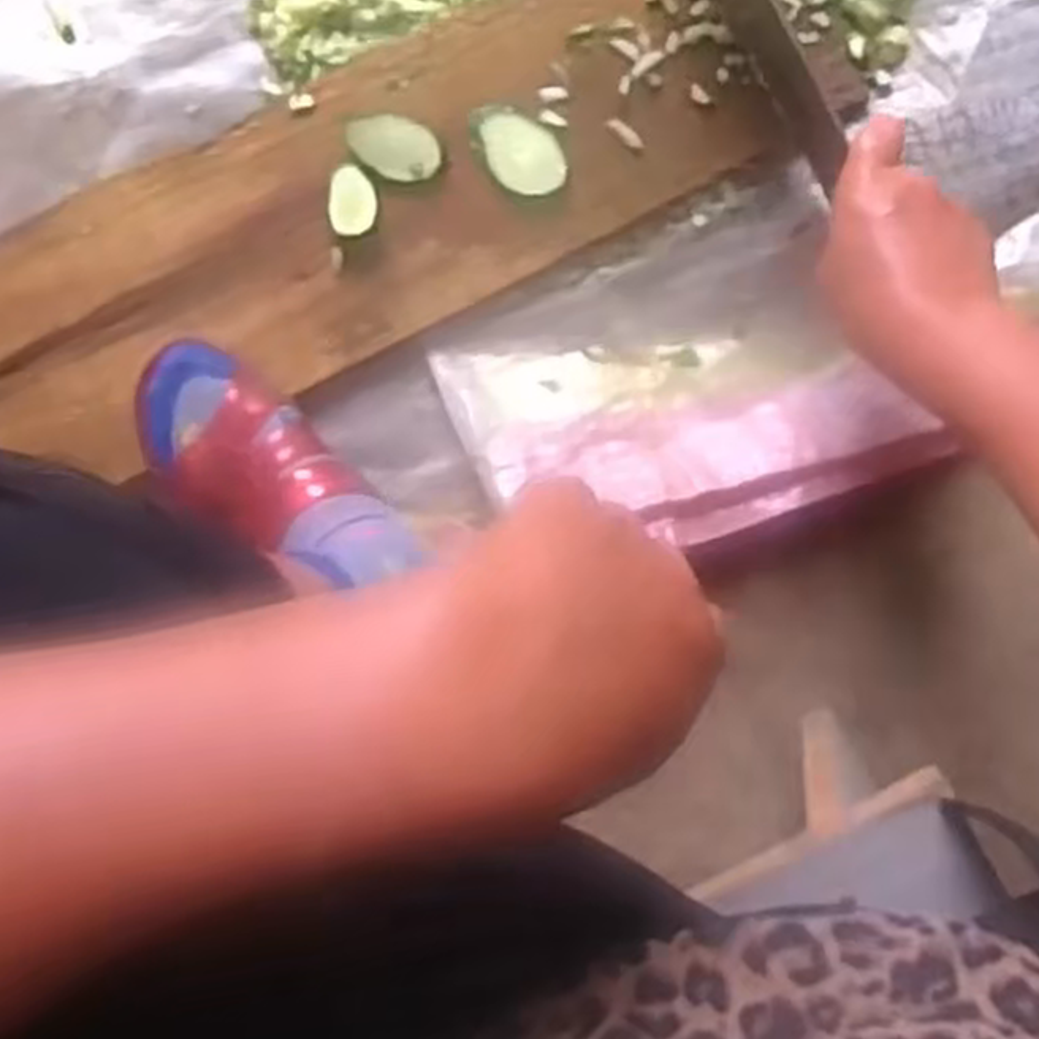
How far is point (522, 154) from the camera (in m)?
0.669
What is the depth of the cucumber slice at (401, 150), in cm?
67.3
